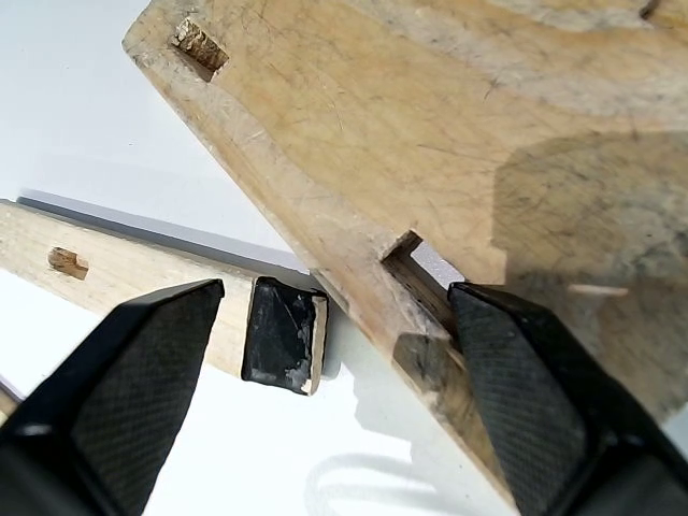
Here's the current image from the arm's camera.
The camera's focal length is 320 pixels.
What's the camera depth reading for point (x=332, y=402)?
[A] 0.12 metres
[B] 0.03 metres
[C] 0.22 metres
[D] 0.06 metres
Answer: [A]
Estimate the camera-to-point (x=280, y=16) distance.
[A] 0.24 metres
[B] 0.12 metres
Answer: [B]
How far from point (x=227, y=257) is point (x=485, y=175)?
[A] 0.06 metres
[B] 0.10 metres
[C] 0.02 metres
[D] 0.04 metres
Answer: [B]
